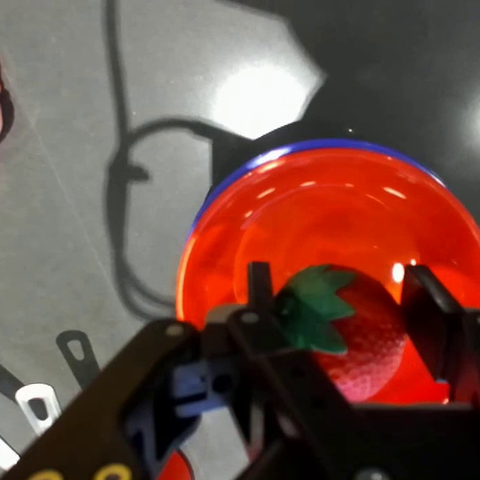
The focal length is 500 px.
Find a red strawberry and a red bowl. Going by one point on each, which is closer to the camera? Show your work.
Red strawberry: at (362, 341), depth ≈ 15.1 cm
Red bowl: at (291, 227), depth ≈ 25.9 cm
Comparison: 15.1 < 25.9
Answer: red strawberry
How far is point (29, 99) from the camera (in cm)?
26.1
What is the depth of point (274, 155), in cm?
21.7
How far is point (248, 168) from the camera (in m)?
0.22
